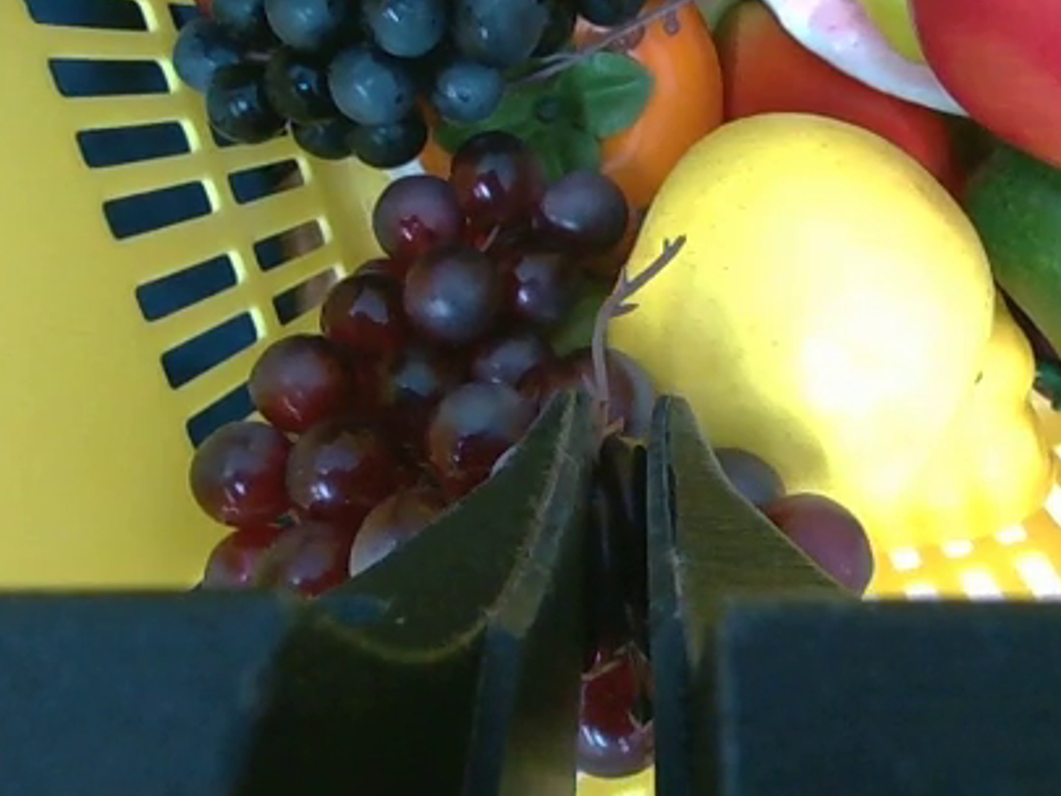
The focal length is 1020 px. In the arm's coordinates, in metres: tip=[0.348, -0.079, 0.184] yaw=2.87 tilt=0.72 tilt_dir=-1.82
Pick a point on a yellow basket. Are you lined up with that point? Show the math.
Yellow basket: at (22, 407)
Going straight down, the gripper lands at: (638, 363)
Gap right in the picture ~ -0.104 m
Gap up in the picture ~ -0.004 m
Picture right, in the arm's axes = (cos(yaw), sin(yaw)) = (cos(2.87), sin(2.87)) = (-0.963, 0.268)
Picture up, in the arm's axes = (-sin(yaw), cos(yaw)) = (-0.268, -0.963)
Move = gap right * picture right + gap up * picture up = -0.104 * (-0.963, 0.268) + (-0.004) * (-0.268, -0.963) = (0.101, -0.024) m
New position = tip + move = (0.348, -0.079) + (0.101, -0.024) = (0.449, -0.103) m
Distance to move = sqrt(0.101**2 + (-0.024)**2) = 0.104 m
Lined up (within 0.02 m)? 0.104 >= 0.02, so no
